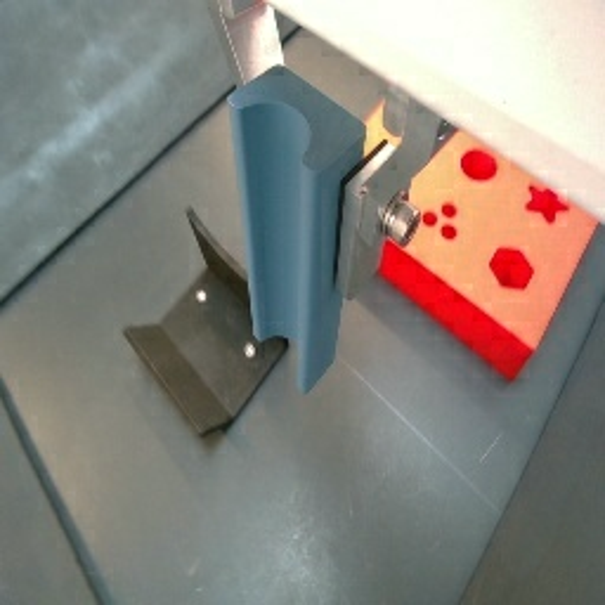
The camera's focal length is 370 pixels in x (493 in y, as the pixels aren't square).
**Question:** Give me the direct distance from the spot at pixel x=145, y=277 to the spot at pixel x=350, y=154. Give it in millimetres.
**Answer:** around 369 mm

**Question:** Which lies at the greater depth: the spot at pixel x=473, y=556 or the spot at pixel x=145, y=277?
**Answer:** the spot at pixel x=145, y=277

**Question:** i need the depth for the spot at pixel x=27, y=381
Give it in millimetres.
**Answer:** around 386 mm

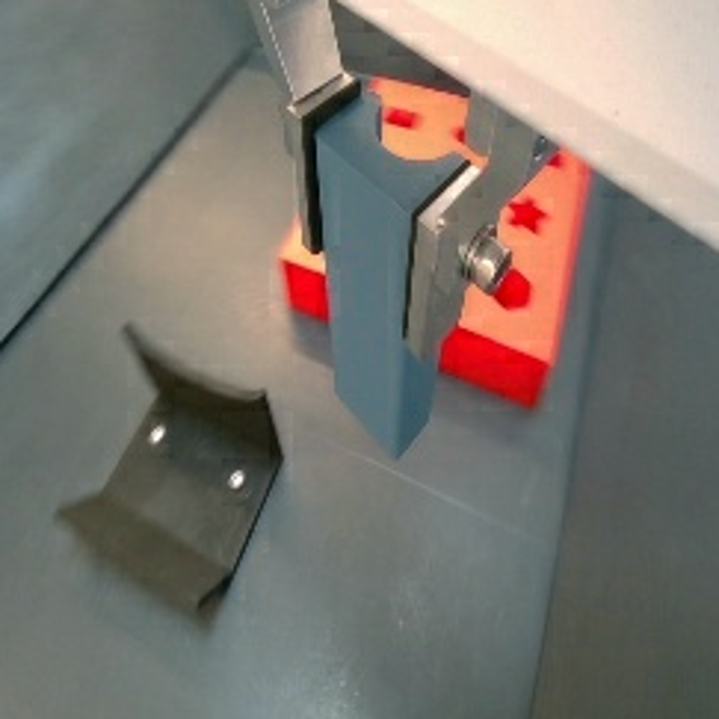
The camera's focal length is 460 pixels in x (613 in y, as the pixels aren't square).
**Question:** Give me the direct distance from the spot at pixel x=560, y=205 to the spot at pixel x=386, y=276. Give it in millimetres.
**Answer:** around 339 mm

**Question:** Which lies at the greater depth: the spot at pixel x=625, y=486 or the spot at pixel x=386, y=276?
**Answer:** the spot at pixel x=625, y=486

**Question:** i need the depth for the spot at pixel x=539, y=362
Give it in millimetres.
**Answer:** around 342 mm

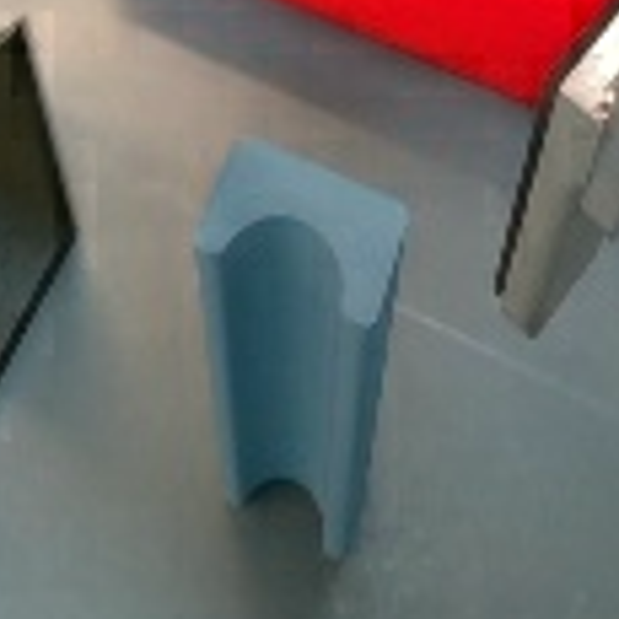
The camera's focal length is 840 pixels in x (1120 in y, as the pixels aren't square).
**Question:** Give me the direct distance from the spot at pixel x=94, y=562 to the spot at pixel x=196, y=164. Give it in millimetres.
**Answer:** around 110 mm

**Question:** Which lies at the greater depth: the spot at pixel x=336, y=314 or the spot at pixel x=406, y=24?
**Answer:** the spot at pixel x=406, y=24

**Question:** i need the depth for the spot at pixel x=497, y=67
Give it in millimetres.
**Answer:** around 306 mm

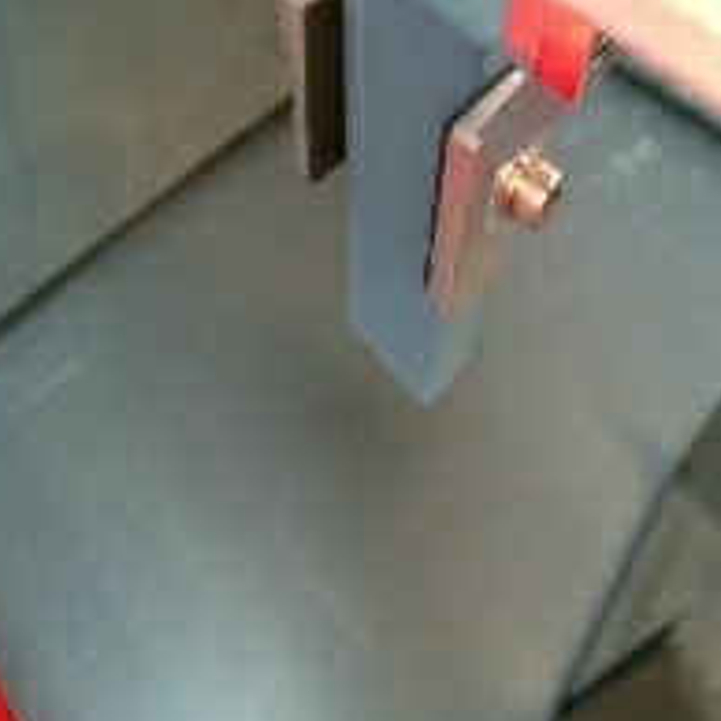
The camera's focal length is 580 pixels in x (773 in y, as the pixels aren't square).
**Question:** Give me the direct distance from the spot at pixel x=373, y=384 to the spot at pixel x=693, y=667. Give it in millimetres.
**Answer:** around 128 mm

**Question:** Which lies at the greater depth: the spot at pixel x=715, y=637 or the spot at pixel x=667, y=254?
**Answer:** the spot at pixel x=667, y=254

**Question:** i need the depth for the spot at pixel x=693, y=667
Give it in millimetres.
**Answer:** around 113 mm

